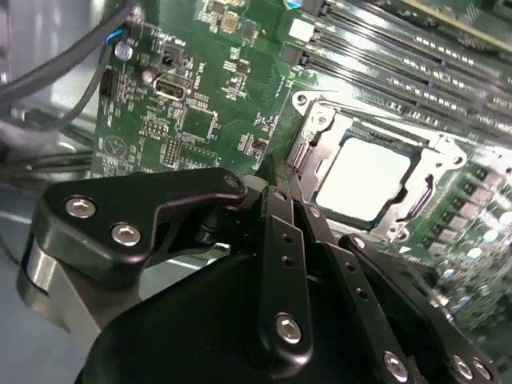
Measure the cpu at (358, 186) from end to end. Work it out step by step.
Actual size ≈ 4.5 cm
Endpoints: (347, 216), (376, 144)
Size in the image = √((376 − 347)² + (216 − 144)²) = 78 px
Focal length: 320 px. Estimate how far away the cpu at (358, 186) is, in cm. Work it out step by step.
Depth = focal length × actual size ÷ size in the image = 320 × 4.5 ÷ 78 = 18.5 cm
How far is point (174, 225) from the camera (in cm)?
9.9
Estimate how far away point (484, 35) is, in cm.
11.5
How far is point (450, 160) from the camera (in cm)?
17.3
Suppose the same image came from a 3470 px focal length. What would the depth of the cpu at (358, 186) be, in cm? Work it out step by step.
Depth = focal length × actual size ÷ size in the image = 3470 × 4.5 ÷ 78 = 200.2 cm
